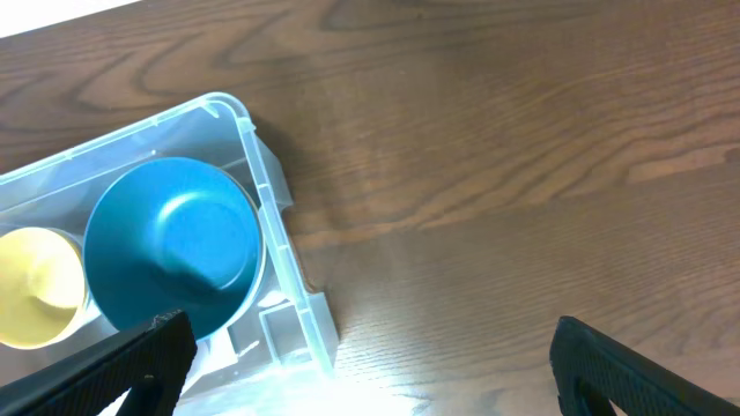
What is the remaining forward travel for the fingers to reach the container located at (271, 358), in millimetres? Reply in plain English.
The axial distance from the jaws to the container located at (271, 358) is 233 millimetres.
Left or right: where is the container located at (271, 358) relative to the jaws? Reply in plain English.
From the hand's current position, the container located at (271, 358) is to the left.
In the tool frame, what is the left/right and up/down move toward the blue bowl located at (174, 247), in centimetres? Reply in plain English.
The alignment correction needed for the blue bowl located at (174, 247) in the gripper's own frame is 20.6 centimetres left and 13.3 centimetres down.
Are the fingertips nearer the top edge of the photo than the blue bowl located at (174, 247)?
No.
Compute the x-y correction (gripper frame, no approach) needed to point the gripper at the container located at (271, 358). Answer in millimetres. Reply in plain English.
Aligning the claw with the container located at (271, 358) in gripper coordinates takes 107 millimetres left and 253 millimetres down.
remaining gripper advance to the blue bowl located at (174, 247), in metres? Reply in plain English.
Counting only the direction the gripper points, the blue bowl located at (174, 247) is ahead of the jaw tips by 0.268 metres.
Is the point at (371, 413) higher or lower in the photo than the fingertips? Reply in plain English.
The point at (371, 413) is lower in the photo.
